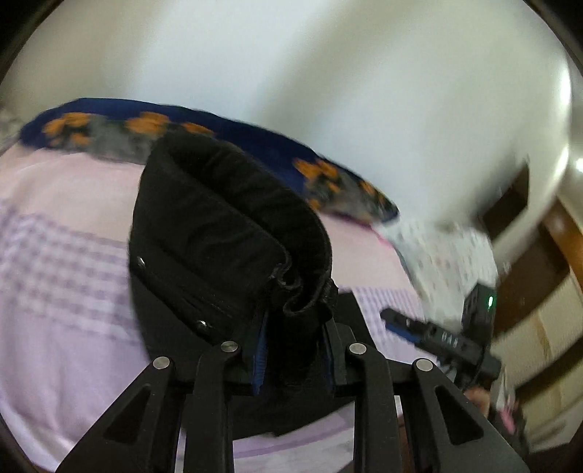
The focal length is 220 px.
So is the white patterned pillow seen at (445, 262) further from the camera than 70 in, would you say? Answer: No.
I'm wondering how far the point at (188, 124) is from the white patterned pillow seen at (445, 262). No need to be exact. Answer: Approx. 45 in.
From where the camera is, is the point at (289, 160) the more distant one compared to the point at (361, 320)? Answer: Yes.
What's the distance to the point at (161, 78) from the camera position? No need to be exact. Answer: Approx. 13 in.
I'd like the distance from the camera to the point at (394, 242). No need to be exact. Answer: Approx. 37 in.
